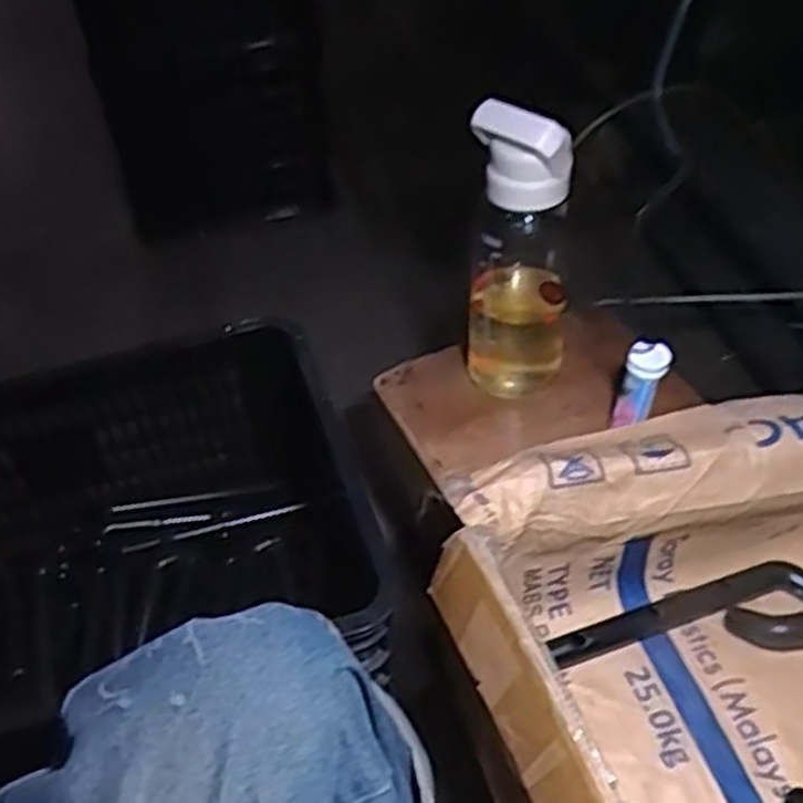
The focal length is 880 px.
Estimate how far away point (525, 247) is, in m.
0.768
